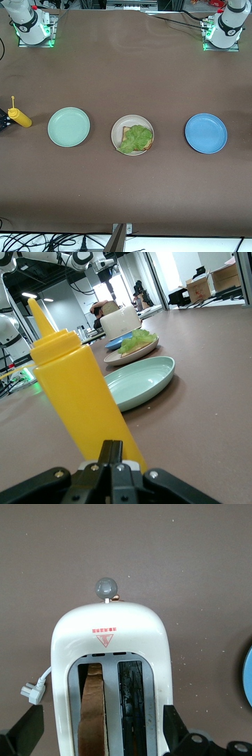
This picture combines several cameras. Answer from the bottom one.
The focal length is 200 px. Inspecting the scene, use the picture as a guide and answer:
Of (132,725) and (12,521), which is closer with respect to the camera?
(132,725)

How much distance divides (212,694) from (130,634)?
26.1 cm

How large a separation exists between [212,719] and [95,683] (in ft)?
0.940

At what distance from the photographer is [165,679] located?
0.692 ft

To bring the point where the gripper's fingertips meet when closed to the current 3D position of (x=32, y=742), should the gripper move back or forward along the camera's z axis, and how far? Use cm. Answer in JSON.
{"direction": "back", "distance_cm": 3.4}

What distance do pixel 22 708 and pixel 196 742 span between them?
0.373 meters

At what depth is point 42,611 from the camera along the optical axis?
36.1 cm

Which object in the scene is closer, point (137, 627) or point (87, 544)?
point (137, 627)

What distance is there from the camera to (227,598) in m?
0.365

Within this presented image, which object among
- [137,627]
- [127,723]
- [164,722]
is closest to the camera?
[164,722]

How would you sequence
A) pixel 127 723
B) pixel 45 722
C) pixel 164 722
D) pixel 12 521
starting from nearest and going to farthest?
pixel 164 722, pixel 127 723, pixel 12 521, pixel 45 722

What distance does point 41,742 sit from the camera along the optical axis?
0.380 meters

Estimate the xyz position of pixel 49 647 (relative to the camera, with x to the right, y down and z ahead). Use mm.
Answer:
(-141, 31, 367)

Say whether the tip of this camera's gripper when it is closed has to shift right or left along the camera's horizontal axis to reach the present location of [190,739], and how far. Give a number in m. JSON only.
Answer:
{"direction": "right", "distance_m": 0.051}

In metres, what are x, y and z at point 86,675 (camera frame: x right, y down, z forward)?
(-0.043, 0.050, 0.222)

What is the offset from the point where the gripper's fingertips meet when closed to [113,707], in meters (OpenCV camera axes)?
(0.004, 0.019, 0.051)

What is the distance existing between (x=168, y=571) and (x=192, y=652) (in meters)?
0.150

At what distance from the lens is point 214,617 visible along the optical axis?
36.7cm

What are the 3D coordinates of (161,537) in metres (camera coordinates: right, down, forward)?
(0.062, -0.159, 0.354)

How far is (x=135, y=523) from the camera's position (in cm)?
35.1

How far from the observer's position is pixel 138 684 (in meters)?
0.234

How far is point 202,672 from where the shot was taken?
0.376 meters

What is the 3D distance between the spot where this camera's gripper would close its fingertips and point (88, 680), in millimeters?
52

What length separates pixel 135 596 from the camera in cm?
36.2

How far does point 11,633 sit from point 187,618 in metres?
0.322

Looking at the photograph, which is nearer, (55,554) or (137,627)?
(137,627)

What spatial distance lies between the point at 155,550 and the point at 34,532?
214mm
